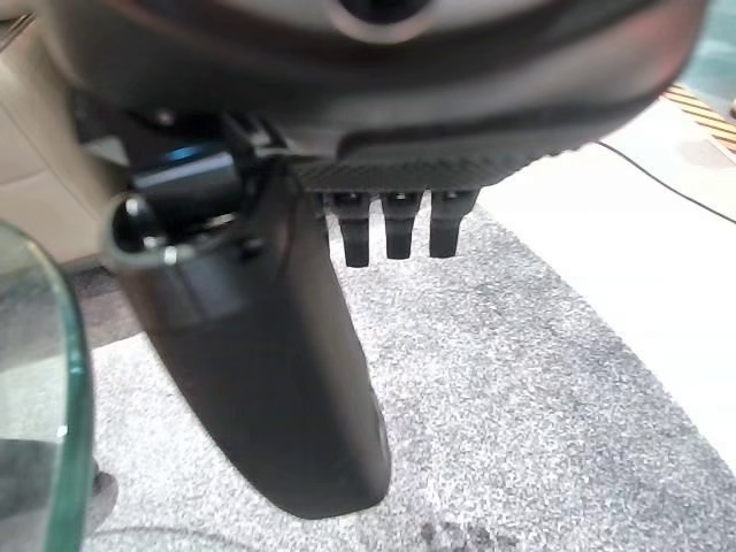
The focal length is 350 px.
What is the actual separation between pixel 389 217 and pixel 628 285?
21.88 inches

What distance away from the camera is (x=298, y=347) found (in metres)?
0.072

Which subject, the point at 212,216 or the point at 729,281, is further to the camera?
the point at 729,281

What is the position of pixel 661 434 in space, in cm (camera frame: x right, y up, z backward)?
(34.6, -17.1, -40.2)

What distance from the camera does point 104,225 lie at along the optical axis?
6.0cm

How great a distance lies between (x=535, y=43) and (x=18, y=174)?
2.108 feet

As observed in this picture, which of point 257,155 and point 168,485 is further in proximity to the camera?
point 168,485

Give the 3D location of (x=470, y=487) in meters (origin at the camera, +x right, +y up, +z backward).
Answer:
(0.118, -0.222, -0.386)

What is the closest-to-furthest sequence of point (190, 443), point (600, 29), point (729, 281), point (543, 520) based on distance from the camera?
point (600, 29) → point (543, 520) → point (190, 443) → point (729, 281)

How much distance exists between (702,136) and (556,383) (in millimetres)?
750

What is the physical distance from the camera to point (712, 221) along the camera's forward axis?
0.606m

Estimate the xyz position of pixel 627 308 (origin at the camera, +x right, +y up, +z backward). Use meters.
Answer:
(0.384, -0.031, -0.508)

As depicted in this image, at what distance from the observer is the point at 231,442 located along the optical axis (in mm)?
78

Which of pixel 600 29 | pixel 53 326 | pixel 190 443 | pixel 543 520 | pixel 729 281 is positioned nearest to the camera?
pixel 600 29

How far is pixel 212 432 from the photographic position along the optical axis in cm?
7.8

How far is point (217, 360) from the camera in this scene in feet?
0.216

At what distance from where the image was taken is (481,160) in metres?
0.064

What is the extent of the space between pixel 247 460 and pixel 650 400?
1.714 feet

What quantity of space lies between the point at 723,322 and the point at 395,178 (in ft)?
2.138

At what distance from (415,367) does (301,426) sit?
408 millimetres

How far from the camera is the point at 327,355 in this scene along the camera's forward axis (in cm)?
7.8

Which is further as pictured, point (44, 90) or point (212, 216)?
point (44, 90)

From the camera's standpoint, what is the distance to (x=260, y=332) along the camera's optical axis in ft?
0.216
